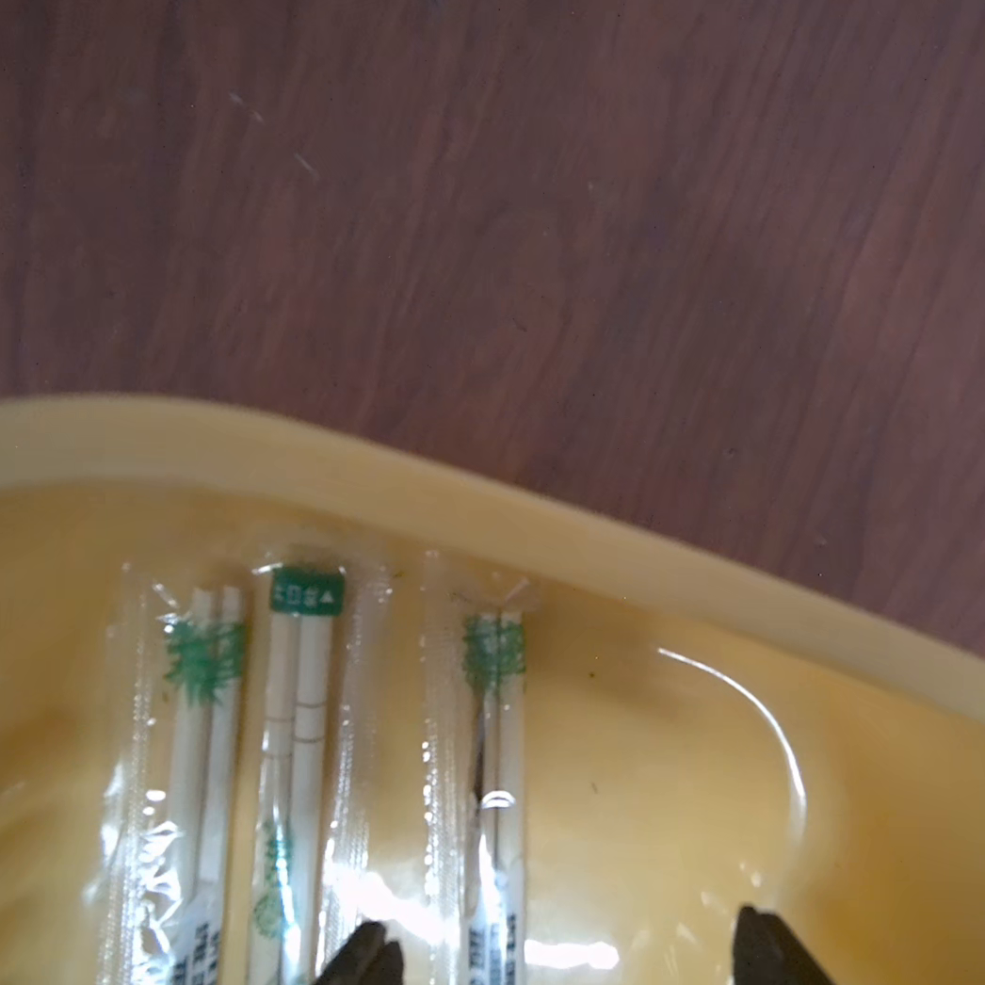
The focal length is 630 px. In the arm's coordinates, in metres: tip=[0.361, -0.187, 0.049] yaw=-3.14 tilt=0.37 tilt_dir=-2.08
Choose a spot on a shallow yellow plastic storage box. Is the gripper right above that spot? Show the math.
Shallow yellow plastic storage box: pixel (779, 755)
Where the gripper would land: (547, 811)
Error right in the picture ≈ 0.049 m
Error up in the picture ≈ 0.007 m
Picture right, in the arm's axes = (cos(yaw), sin(yaw)) = (cos(-3.14), sin(-3.14)) = (-1.000, -0.002)
Picture up, in the arm's axes = (-sin(yaw), cos(yaw)) = (0.002, -1.000)
Move = error right × picture right + error up × picture up = 0.049 × (-1.000, -0.002) + 0.007 × (0.002, -1.000) = (-0.049, -0.007) m
Goal = tip + move = (0.361, -0.187) + (-0.049, -0.007) = (0.312, -0.194) m
Distance to move = √((-0.049)² + (-0.007)²) = 0.049 m
Lined up (within 0.02 m)? 0.049 ≥ 0.02, so no
